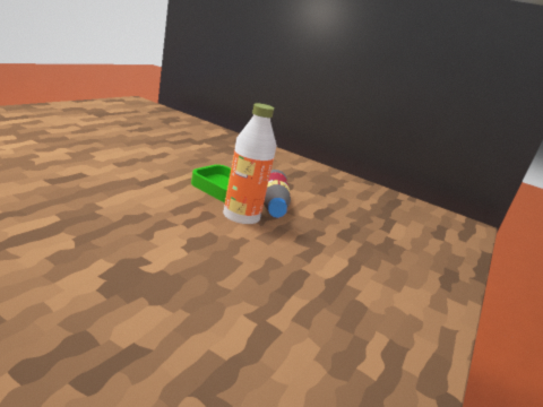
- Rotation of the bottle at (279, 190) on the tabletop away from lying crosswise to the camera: 88 deg
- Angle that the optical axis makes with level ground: 24 deg
